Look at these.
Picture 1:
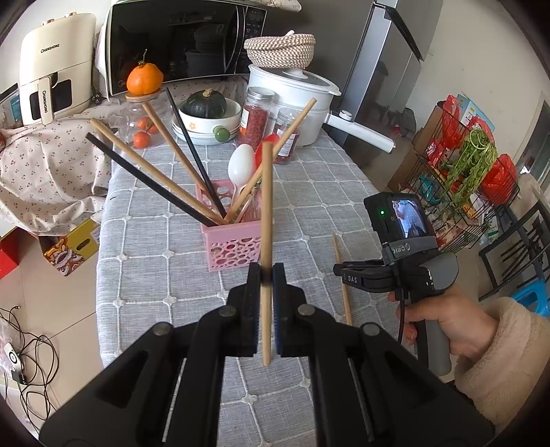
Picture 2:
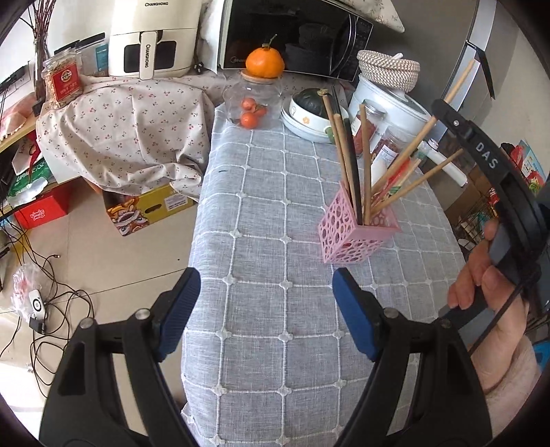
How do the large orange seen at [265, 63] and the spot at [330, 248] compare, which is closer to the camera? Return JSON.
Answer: {"value": "spot at [330, 248]"}
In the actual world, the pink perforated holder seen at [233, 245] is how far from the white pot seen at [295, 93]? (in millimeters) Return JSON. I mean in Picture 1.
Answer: {"value_mm": 347}
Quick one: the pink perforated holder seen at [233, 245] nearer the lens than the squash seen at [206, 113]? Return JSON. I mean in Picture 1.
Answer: {"value": true}
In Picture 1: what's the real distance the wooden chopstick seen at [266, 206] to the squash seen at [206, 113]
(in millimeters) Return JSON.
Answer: {"value_mm": 369}
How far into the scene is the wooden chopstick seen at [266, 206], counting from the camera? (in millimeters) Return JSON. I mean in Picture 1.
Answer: {"value_mm": 139}
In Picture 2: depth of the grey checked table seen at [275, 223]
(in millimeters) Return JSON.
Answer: {"value_mm": 317}
